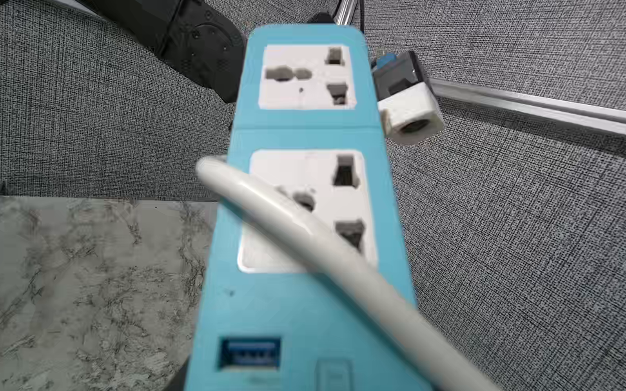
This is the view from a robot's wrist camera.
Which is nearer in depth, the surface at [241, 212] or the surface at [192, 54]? surface at [241, 212]
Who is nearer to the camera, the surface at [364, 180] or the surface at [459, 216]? surface at [364, 180]
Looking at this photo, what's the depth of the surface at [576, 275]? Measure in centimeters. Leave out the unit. 43.9
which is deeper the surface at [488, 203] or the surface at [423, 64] surface at [423, 64]
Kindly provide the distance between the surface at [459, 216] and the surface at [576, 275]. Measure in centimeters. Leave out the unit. 19.2
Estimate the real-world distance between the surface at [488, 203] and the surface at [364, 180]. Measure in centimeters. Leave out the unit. 57.7
